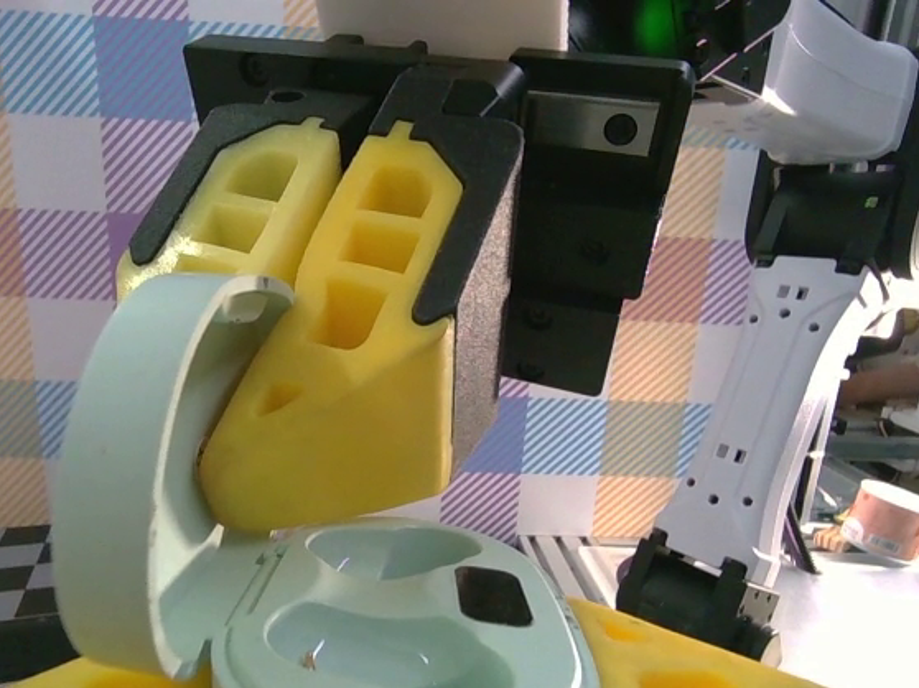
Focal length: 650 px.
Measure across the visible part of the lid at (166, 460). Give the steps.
Real size ≈ 4.2 cm
Endpoints: (145, 671), (185, 275)
Size in the image = √((185 − 145)² + (671 − 275)²) = 398 px
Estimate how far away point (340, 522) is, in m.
0.09
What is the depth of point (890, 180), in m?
0.35
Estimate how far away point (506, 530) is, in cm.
73.8
